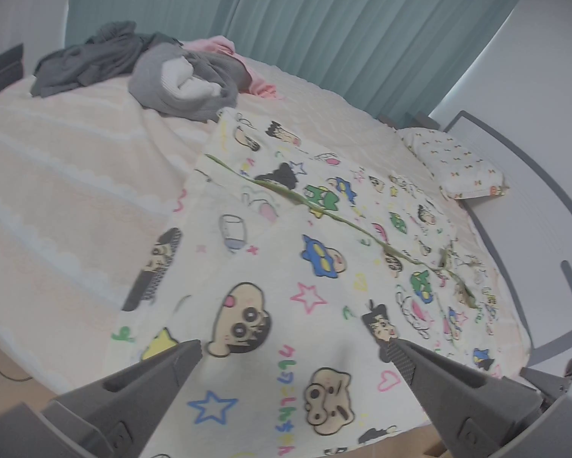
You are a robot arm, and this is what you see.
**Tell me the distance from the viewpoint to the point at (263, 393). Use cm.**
roughly 9.4 cm

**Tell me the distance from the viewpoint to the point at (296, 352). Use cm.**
roughly 11.5 cm

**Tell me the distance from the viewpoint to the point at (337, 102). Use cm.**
roughly 83.3 cm

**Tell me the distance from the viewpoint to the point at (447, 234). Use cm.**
roughly 35.9 cm

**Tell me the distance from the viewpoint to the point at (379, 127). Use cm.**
roughly 91.1 cm

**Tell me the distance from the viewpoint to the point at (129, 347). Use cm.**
roughly 8.4 cm

